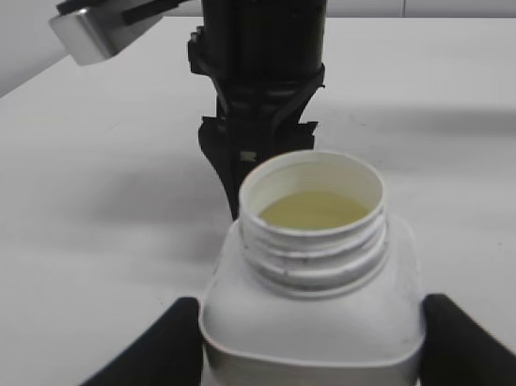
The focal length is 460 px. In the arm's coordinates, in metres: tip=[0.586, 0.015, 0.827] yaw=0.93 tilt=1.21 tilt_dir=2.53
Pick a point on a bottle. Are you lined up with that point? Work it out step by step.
Bottle: at (312, 307)
Going straight down, the gripper lands at: (311, 333)
Error right in the image ≈ 0.002 m
Error up in the image ≈ -0.006 m, ignoring height (the point only appears above the landing spot because of the viewpoint)
Image right, in the arm's axes = (cos(yaw), sin(yaw)) = (cos(0.93), sin(0.93)) = (0.598, 0.802)
Image up, in the arm's axes = (-sin(yaw), cos(yaw)) = (-0.802, 0.598)
Move = error right × image right + error up × image up = 0.002 × (0.598, 0.802) + (-0.006) × (-0.802, 0.598) = (0.006, -0.002) m
Target = tip + move = (0.586, 0.015) + (0.006, -0.002) = (0.592, 0.013) m
Length of the move = √(0.006² + (-0.002)²) = 0.006 m
Lined up (within 0.02 m)? 0.006 < 0.02, so yes
